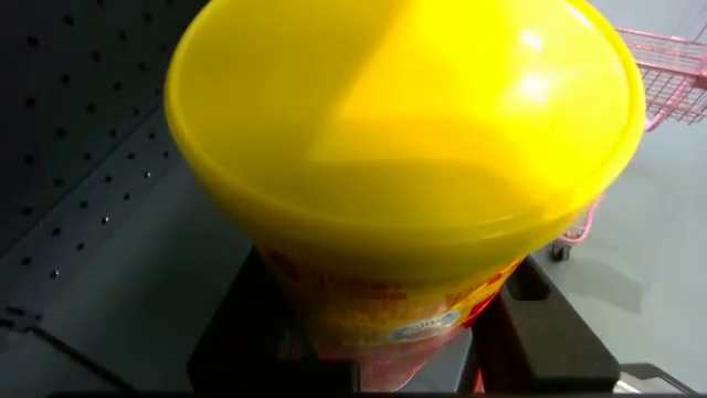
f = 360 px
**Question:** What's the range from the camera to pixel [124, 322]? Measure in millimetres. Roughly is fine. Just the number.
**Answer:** 266

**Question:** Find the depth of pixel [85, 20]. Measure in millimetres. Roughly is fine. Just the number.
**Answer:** 233

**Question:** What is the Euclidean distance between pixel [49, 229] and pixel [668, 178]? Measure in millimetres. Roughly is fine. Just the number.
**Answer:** 1799

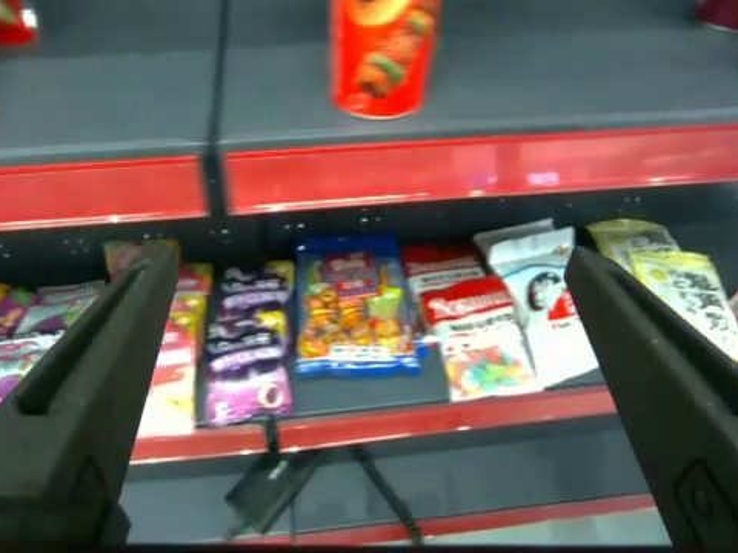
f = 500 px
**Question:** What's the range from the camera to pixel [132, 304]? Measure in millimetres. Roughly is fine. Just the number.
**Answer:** 100

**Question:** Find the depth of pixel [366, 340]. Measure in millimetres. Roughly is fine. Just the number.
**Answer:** 679

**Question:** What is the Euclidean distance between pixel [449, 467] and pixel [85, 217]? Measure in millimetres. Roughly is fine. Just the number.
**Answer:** 879

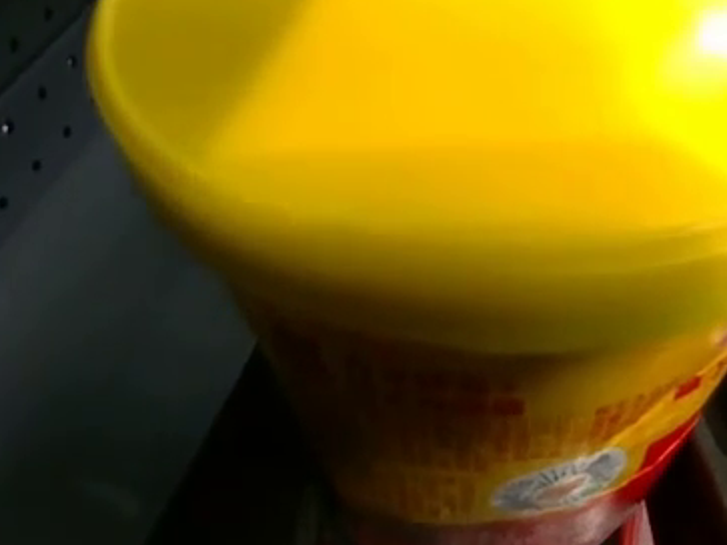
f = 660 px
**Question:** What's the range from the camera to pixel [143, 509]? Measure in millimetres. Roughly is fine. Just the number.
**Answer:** 255

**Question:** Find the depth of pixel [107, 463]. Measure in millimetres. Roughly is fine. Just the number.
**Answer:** 267

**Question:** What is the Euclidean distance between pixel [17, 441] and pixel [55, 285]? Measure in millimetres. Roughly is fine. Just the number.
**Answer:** 75

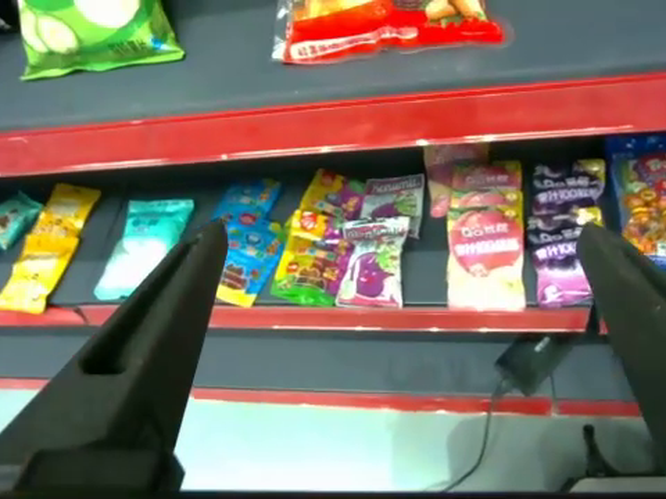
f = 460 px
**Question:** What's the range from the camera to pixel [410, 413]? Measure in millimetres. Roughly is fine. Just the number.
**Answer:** 1041

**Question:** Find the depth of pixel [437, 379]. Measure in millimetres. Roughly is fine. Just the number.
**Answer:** 994

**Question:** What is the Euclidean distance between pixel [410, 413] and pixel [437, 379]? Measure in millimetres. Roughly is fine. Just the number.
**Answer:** 118

